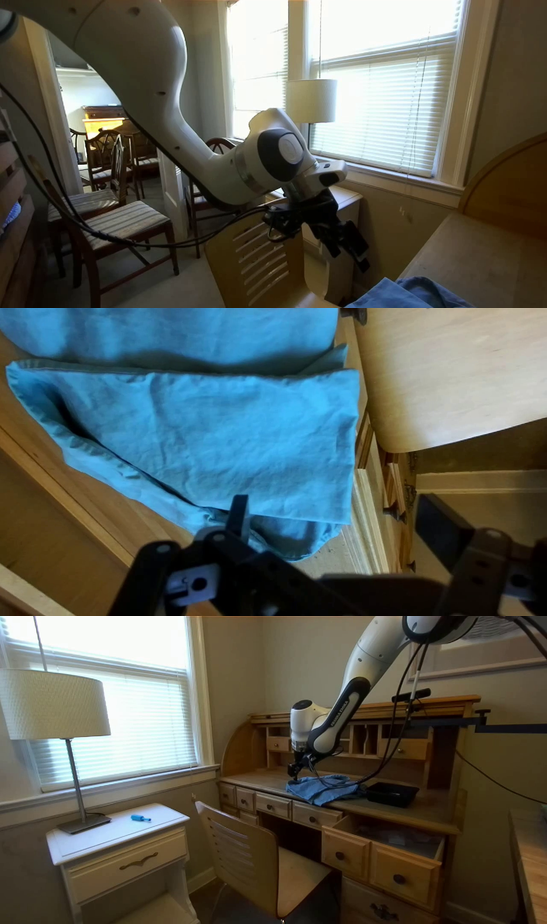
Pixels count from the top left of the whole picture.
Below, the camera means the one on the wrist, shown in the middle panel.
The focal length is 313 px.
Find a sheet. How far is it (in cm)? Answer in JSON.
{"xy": [239, 441], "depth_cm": 26.6}
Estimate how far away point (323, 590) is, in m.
0.079
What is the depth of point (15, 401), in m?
0.396
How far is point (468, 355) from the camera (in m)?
0.516
